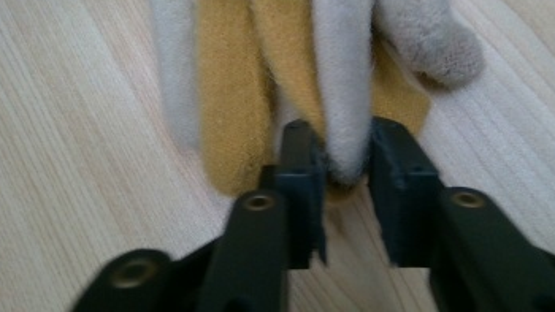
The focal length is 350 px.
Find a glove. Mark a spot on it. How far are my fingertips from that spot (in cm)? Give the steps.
Where the fingertips would meet: at (339, 141), depth ≈ 11.2 cm
Glove: at (262, 38), depth ≈ 11.5 cm
Forward = object depth − fingertip depth = 11.5 − 11.2 = 0.3 cm
Right of the fingertips ≈ -2.5 cm
Down from the fingertips ≈ -3.4 cm
Distance = √(forward² + right² + down²) = √(0.3² + (-2.5)² + (-3.4)²) = 4.2 cm
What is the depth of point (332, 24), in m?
0.098
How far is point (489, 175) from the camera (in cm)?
11.7
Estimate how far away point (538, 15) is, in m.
0.126
